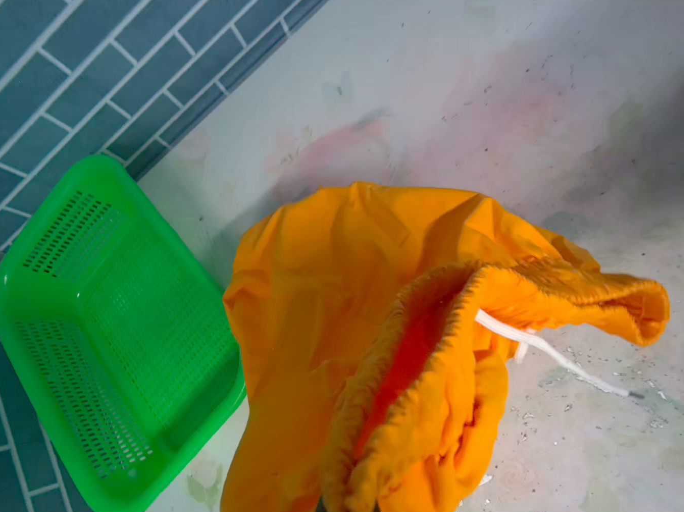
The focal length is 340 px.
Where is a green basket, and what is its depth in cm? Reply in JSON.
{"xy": [107, 311], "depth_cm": 52.2}
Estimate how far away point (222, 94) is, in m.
0.520
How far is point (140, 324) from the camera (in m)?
0.504
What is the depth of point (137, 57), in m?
0.424
